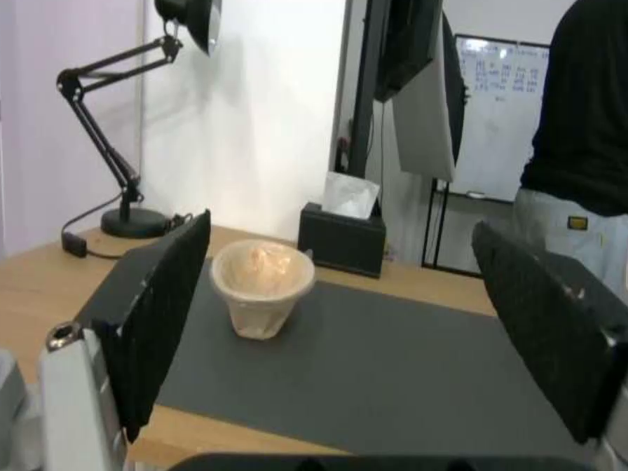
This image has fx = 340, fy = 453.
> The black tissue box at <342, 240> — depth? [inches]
30.5 inches
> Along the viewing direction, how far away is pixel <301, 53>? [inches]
34.8 inches
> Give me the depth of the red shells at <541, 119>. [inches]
no red shells visible
